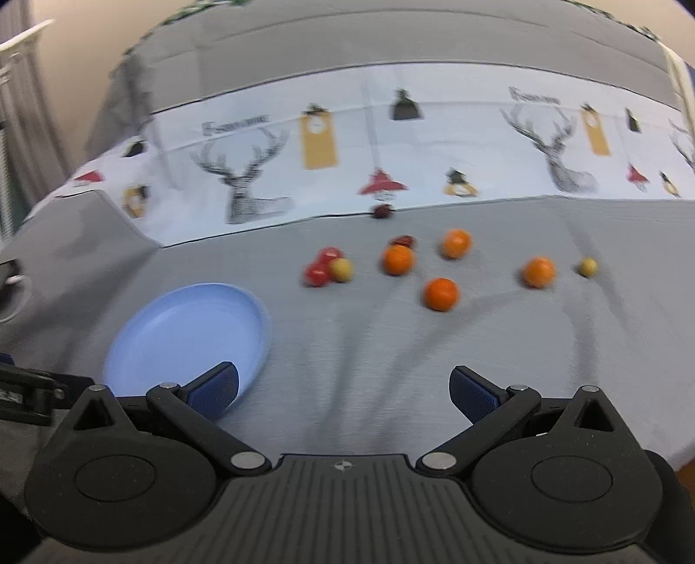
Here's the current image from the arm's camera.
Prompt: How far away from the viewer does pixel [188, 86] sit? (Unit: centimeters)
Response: Approximately 49.4 cm.

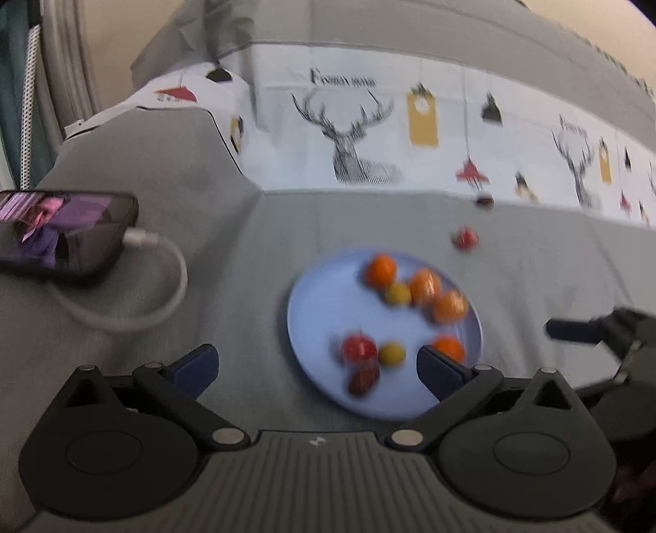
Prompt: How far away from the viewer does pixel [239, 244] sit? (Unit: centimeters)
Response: Approximately 35.9 cm.

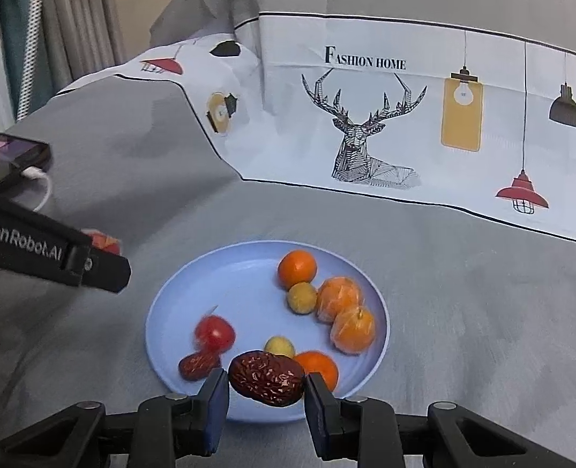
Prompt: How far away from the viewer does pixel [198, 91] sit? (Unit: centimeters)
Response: Approximately 50.7 cm.

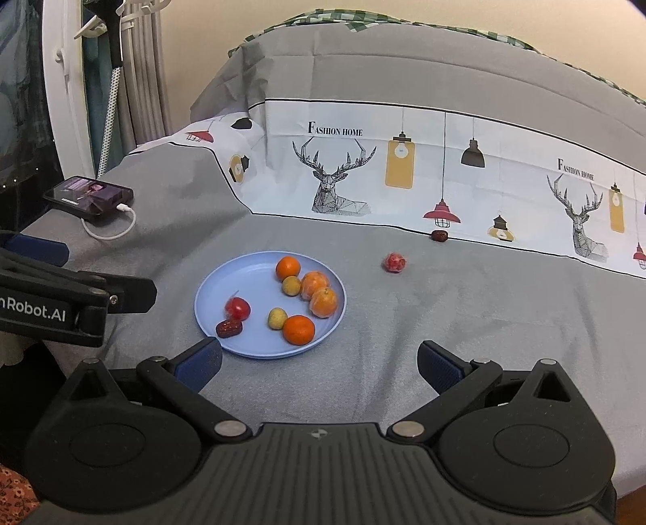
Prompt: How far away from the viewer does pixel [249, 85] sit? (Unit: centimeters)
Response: Approximately 67.0 cm.

